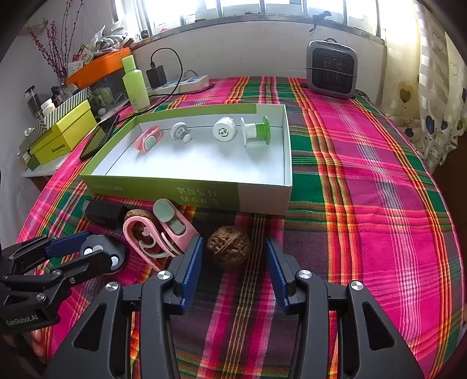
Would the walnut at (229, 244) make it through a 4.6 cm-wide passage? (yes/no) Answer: Yes
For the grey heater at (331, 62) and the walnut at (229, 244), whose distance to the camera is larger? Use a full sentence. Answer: In this photo, of the grey heater at (331, 62) and the walnut at (229, 244), the more distant one is the grey heater.
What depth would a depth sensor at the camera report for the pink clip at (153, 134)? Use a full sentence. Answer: By my estimate, the pink clip at (153, 134) is 23.7 cm from the camera.
